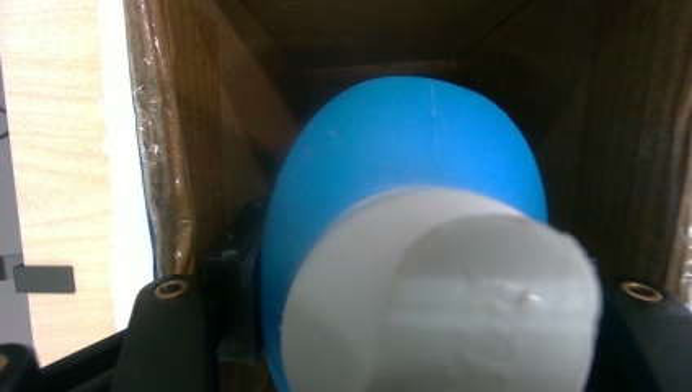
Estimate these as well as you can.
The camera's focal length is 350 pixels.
Prompt: Can you see whether the spot at (x=103, y=249) or the spot at (x=157, y=355) is farther from the camera?
[1] the spot at (x=103, y=249)
[2] the spot at (x=157, y=355)
Response: [1]

Prompt: Are the camera and the spot at (x=64, y=128) separated by more than 58 cm?
[1] Yes
[2] No
Response: [2]

Prompt: Let me know the depth of the spot at (x=41, y=54).
[1] 12.9 cm
[2] 75.0 cm
[3] 23.2 cm
[4] 41.7 cm
Response: [3]

Prompt: Measure the spot at (x=92, y=157) to the spot at (x=64, y=128), straight line.
[1] 2.7 cm
[2] 4.6 cm
Response: [1]

Prompt: What's the distance to the spot at (x=129, y=301) from the camera position?
[1] 24.9 cm
[2] 36.9 cm
Response: [1]

Prompt: From where this photo was taken, how far away is the spot at (x=28, y=23)?
[1] 93.9 cm
[2] 36.7 cm
[3] 58.7 cm
[4] 22.9 cm
Response: [4]

Prompt: What's the depth of the spot at (x=92, y=157) in this frame?
[1] 48.6 cm
[2] 23.9 cm
Response: [2]

